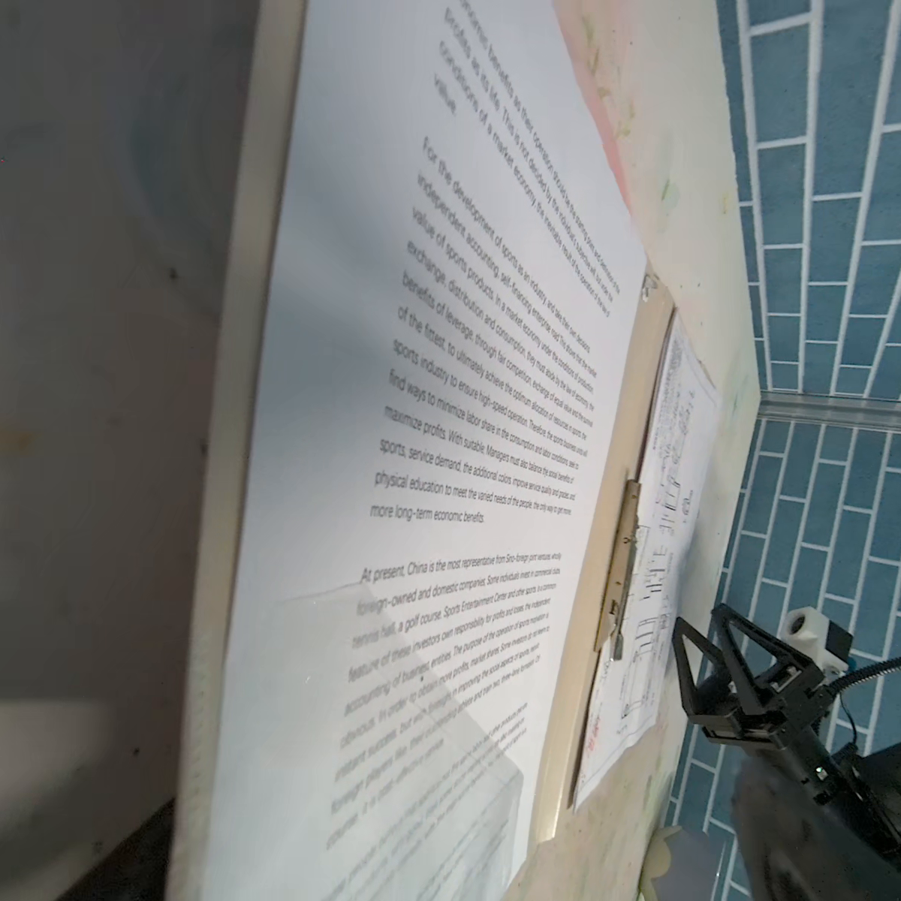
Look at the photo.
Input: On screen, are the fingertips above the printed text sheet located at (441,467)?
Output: No.
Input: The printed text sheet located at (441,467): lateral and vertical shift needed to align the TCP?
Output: Left 0.010 m; up 0.027 m.
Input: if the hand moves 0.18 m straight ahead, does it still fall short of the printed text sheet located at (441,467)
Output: No.
